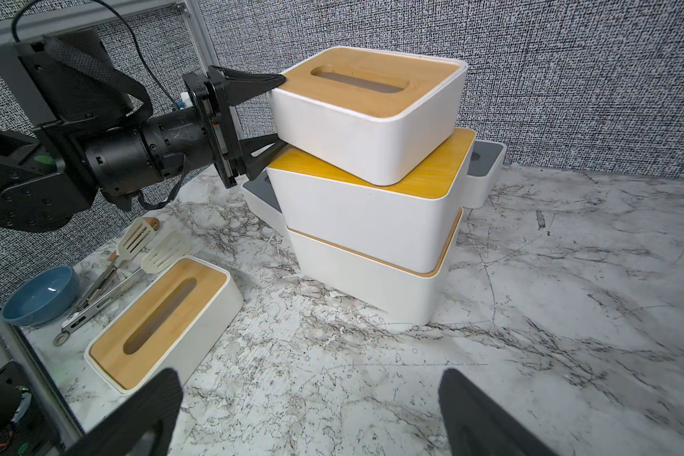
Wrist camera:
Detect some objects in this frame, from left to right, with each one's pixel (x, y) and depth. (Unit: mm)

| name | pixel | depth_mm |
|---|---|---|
| blue bowl | [47, 295] | 538 |
| metal tongs | [138, 235] | 610 |
| slotted spatula | [175, 245] | 585 |

